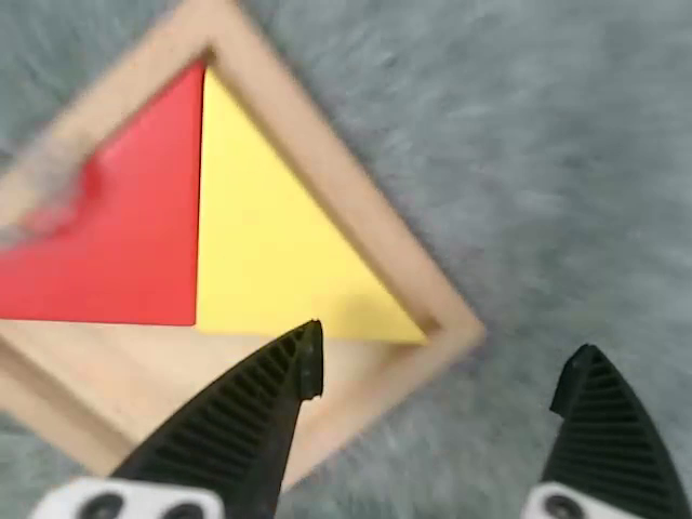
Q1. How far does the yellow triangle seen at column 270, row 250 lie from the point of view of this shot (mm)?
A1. 135 mm

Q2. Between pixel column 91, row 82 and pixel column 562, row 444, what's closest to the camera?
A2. pixel column 562, row 444

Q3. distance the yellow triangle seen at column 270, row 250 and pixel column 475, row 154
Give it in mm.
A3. 65 mm

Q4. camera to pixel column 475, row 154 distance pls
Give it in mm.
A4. 142 mm

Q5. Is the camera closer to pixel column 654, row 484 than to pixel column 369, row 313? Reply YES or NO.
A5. YES

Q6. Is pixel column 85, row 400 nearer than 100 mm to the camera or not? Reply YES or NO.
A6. NO

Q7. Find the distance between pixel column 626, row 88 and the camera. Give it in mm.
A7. 141 mm

